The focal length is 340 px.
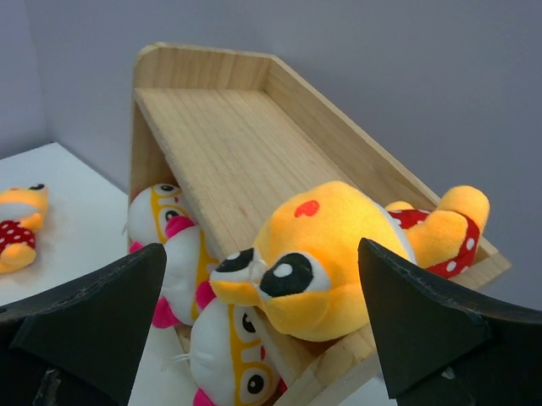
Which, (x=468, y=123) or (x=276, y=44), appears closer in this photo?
(x=468, y=123)

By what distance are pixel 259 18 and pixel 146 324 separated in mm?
479

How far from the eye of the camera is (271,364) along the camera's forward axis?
0.340 m

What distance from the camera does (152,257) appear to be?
0.132 metres

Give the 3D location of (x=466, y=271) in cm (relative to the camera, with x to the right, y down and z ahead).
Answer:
(13.3, 4.6, 22.8)

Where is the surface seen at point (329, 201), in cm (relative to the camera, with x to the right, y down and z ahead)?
(3.1, -0.2, 18.2)

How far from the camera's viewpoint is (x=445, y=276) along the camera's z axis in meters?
0.208

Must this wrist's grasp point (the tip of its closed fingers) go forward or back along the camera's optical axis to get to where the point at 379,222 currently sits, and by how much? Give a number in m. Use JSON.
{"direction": "forward", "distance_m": 0.028}

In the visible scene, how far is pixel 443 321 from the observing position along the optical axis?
75 millimetres

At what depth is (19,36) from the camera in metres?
0.728

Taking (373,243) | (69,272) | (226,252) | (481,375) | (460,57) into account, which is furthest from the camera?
(69,272)

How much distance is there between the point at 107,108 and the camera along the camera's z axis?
75.7 centimetres

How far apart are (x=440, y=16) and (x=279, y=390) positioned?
0.448 metres

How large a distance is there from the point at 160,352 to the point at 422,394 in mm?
606

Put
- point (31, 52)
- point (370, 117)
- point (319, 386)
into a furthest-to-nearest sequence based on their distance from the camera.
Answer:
point (31, 52) > point (370, 117) > point (319, 386)

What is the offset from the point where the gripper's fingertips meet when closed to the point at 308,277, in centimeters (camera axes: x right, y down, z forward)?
(2.2, 1.4, 0.6)

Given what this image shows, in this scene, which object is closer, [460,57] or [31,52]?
[460,57]

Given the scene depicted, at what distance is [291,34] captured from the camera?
46.9cm

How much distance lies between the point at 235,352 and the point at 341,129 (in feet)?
0.890

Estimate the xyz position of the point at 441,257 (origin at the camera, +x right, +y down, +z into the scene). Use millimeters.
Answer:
(100, 31, 198)

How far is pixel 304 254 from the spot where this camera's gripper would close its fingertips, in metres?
0.027

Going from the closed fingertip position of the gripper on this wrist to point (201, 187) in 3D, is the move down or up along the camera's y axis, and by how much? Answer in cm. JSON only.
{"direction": "up", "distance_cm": 3.6}

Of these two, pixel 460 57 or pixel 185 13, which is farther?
pixel 185 13

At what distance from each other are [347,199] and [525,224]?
364 mm

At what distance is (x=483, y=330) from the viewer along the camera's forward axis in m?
0.061

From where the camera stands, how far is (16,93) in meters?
0.784

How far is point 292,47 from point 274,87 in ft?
0.199
